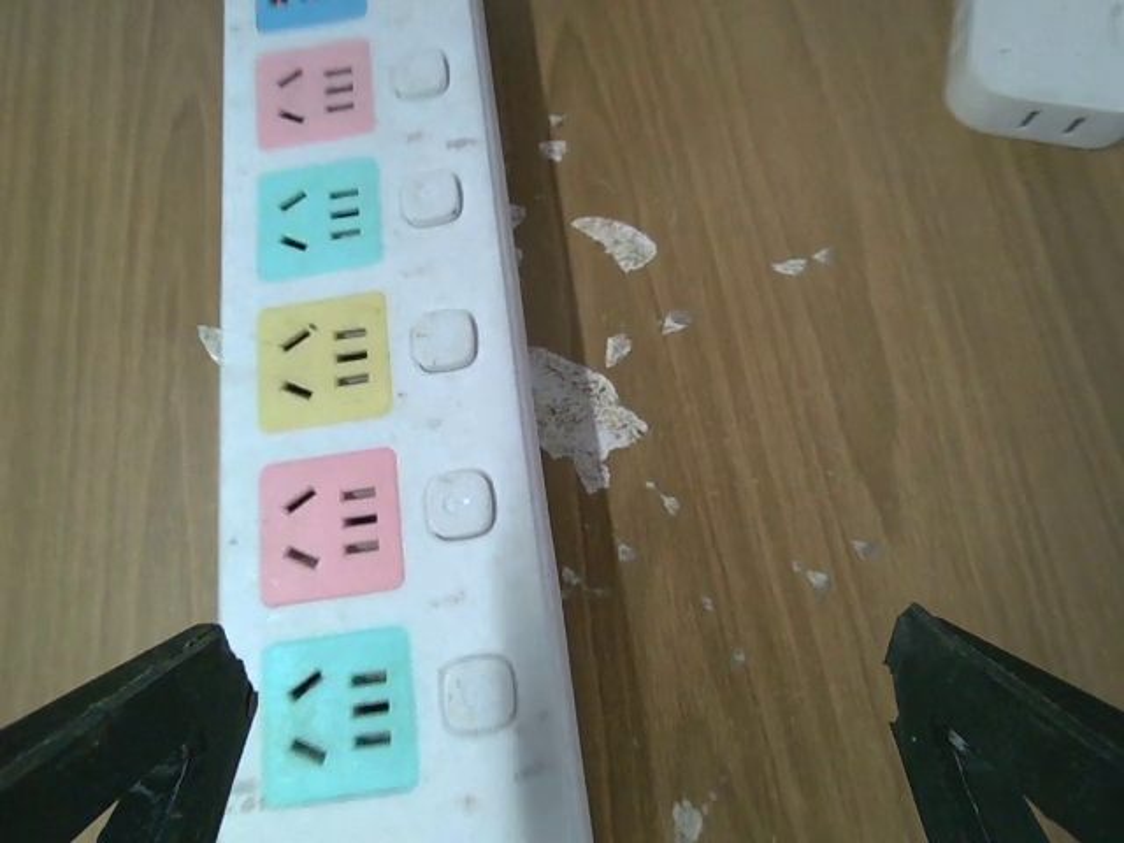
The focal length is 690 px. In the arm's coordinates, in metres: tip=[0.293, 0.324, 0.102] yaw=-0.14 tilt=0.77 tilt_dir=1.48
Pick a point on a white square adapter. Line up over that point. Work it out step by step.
White square adapter: at (1037, 65)
Where the gripper would land: (584, 654)
Error right in the picture ≈ 0.136 m
Error up in the picture ≈ 0.163 m
Picture right, in the arm's axes = (cos(yaw), sin(yaw)) = (cos(-0.14), sin(-0.14)) = (0.990, -0.140)
Picture up, in the arm's axes = (-sin(yaw), cos(yaw)) = (0.140, 0.990)
Move = error right × picture right + error up × picture up = 0.136 × (0.990, -0.140) + 0.163 × (0.140, 0.990) = (0.157, 0.142) m
Goal = tip + move = (0.293, 0.324) + (0.157, 0.142) = (0.450, 0.466) m
Length of the move = √(0.157² + 0.142²) = 0.212 m
Lined up to begin with (within 0.02 m)? 0.212 ≥ 0.02, so no
